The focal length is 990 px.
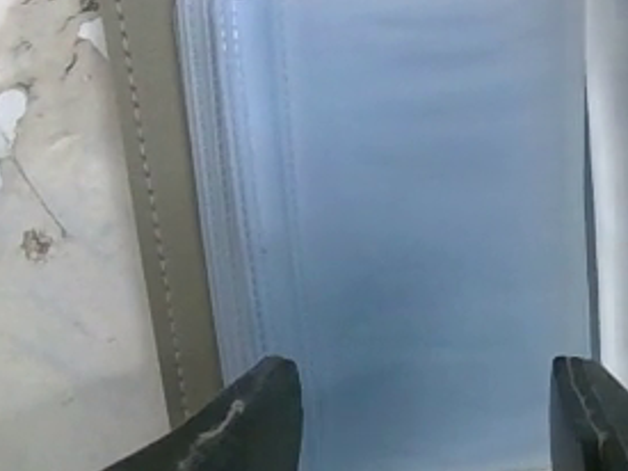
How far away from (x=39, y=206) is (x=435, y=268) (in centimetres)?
7.0

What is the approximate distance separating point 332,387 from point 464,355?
0.083ft

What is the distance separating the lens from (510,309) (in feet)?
0.596

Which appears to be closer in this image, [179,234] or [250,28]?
[250,28]

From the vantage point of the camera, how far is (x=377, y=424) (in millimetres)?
185

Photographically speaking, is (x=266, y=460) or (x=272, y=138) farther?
(x=272, y=138)

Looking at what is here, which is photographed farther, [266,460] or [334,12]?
[334,12]

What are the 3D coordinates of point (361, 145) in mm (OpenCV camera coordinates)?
(9, -15, 172)

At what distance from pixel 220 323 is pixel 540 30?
0.078 meters

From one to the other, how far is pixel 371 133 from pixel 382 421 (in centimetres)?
5.4

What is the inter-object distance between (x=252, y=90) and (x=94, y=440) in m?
0.074

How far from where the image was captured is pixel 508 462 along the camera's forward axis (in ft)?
0.628

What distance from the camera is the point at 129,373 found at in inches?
7.53

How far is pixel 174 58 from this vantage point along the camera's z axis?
177mm

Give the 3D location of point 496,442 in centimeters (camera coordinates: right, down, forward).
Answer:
(3.6, 4.0, 18.9)

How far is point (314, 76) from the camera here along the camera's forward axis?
16.8 centimetres

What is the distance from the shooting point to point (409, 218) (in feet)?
0.576

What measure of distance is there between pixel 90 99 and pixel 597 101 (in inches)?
3.52

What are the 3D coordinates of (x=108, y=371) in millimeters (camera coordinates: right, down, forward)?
(-37, 25, 191)

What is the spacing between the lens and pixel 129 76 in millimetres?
178

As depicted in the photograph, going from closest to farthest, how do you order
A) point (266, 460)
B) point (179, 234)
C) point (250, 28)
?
point (266, 460)
point (250, 28)
point (179, 234)

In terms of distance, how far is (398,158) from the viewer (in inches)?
6.83

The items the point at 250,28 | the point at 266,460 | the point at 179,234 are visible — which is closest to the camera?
the point at 266,460
